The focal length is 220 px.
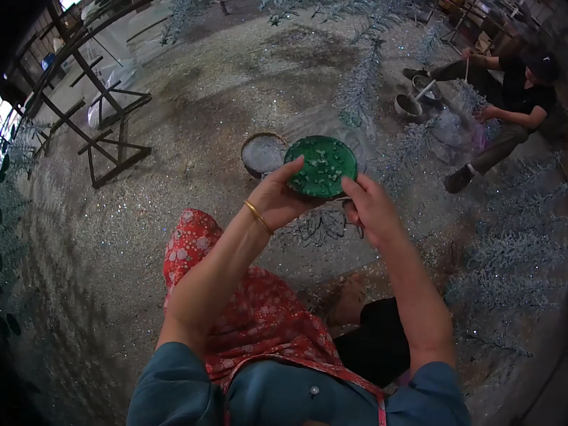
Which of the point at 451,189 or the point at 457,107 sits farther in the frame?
the point at 457,107

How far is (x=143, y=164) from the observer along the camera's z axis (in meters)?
0.869

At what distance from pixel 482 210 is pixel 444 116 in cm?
58.7

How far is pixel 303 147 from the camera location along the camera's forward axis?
340mm

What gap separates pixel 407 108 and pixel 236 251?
1.032 metres

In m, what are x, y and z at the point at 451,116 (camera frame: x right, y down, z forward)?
(0.977, -0.585, 0.919)

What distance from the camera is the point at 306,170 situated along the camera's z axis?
32.8 cm

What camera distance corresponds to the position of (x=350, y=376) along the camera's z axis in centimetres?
21.6

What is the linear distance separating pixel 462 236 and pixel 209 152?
122.2cm

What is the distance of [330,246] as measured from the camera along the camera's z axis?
2.583 ft

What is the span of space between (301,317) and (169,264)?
267 millimetres

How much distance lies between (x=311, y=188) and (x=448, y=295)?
0.843m

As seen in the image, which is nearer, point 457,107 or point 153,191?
point 153,191

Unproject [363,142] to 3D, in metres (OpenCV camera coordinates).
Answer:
(0.343, -0.312, 0.870)

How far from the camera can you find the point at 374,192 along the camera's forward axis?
0.279 m

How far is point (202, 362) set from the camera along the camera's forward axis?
223 mm

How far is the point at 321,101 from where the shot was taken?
0.948 metres

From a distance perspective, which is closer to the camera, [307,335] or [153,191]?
[307,335]

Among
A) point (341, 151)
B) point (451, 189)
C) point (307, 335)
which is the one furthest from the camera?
point (451, 189)

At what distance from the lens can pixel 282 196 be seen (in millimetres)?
313

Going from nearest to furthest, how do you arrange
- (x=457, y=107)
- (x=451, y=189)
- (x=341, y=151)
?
(x=341, y=151)
(x=451, y=189)
(x=457, y=107)

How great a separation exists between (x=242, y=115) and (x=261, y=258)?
645 millimetres

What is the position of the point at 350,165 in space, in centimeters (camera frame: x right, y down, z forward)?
(10.3, -7.4, 32.2)
